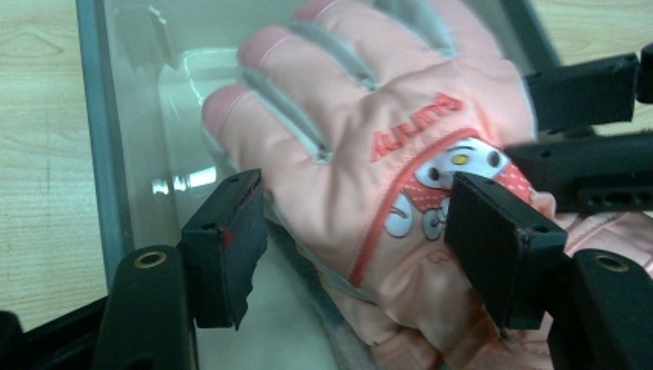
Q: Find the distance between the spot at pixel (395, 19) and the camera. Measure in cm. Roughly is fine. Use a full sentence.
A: Along the camera's viewing axis, the spot at pixel (395, 19) is 12 centimeters out.
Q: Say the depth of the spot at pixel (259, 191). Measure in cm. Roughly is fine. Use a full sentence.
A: The z-distance from the camera to the spot at pixel (259, 191) is 9 centimeters.
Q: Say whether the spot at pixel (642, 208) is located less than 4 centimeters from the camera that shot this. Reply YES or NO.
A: NO
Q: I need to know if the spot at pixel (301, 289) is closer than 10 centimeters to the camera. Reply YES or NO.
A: NO
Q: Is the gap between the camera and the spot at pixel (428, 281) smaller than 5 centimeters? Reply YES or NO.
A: NO
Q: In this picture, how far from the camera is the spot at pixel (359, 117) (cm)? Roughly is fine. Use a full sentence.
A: From where the picture was taken, the spot at pixel (359, 117) is about 10 centimeters away.
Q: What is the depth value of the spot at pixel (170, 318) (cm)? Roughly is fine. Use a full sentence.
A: Judging by eye, the spot at pixel (170, 318) is 5 centimeters from the camera.
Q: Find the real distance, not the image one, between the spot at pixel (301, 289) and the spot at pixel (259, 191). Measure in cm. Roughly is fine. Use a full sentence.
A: The actual distance between the spot at pixel (301, 289) and the spot at pixel (259, 191) is close to 10 centimeters.
